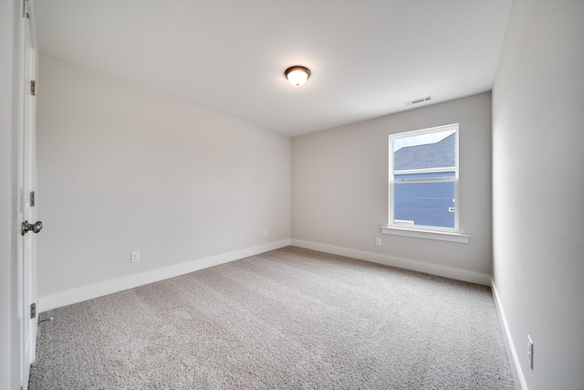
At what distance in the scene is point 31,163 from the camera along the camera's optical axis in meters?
1.65

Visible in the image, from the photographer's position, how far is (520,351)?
1396 millimetres

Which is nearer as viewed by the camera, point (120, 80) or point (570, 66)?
point (570, 66)

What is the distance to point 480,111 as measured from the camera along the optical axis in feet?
9.55

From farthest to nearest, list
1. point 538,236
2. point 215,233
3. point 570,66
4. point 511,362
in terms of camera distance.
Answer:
point 215,233
point 511,362
point 538,236
point 570,66

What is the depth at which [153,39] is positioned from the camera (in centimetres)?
196

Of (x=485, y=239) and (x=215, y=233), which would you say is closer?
(x=485, y=239)

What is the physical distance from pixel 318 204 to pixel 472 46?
3.19 meters

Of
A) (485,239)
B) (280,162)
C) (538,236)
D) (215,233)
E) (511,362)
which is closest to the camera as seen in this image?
(538,236)

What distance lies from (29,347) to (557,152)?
3047 millimetres

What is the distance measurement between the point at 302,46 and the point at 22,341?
269 cm

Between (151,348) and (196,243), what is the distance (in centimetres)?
178

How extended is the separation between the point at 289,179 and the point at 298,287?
271 cm

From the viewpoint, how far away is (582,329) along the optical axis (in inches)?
27.4

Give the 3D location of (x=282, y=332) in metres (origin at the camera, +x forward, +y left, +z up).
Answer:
(1.91, 0.08, -1.15)

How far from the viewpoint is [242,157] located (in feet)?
13.2

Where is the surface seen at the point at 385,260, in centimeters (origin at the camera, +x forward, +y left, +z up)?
(371, -153, -108)

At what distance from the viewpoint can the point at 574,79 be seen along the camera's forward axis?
0.76 m

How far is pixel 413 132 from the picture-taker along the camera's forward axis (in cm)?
348

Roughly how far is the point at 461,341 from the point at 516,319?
45 cm

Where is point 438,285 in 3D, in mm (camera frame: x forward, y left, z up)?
(2875, -1860, -1147)

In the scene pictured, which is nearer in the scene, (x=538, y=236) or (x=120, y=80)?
(x=538, y=236)

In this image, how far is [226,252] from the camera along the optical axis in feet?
12.4
